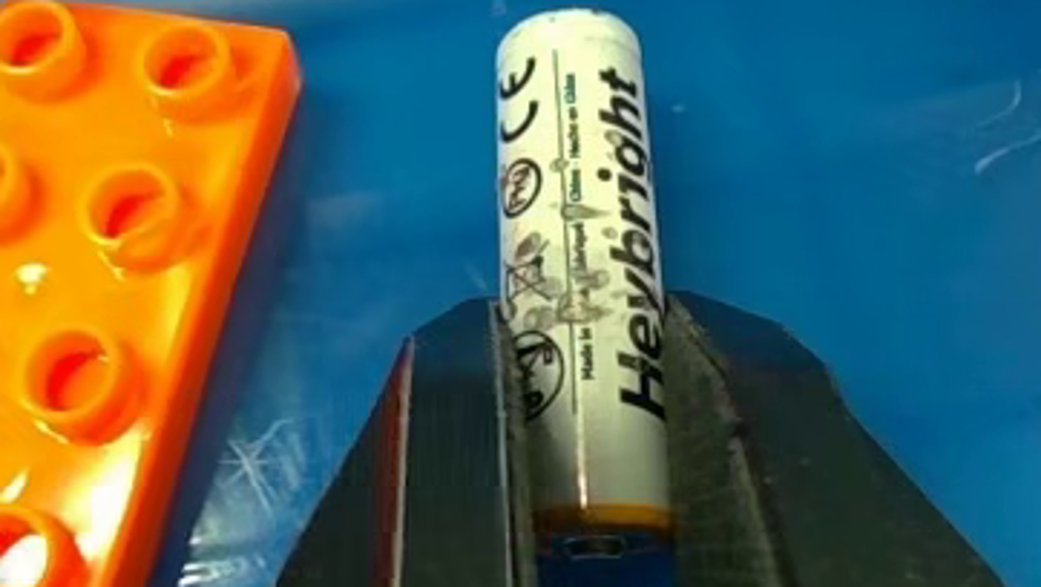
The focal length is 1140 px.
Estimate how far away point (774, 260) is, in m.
0.108
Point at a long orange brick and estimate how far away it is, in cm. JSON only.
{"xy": [27, 326], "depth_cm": 9.8}
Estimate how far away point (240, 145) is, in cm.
10.6
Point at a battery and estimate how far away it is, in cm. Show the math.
Position in the image: (579, 260)
Endpoints: (503, 273), (661, 266)
Size in the image = sqrt((661 - 503)^2 + (273 - 266)^2) = 158 px
True size ≈ 1.4 cm
Distance = focal length * true size / size in the image = 1140 * 1.4 / 158 = 10.1 cm
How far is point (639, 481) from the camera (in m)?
0.087
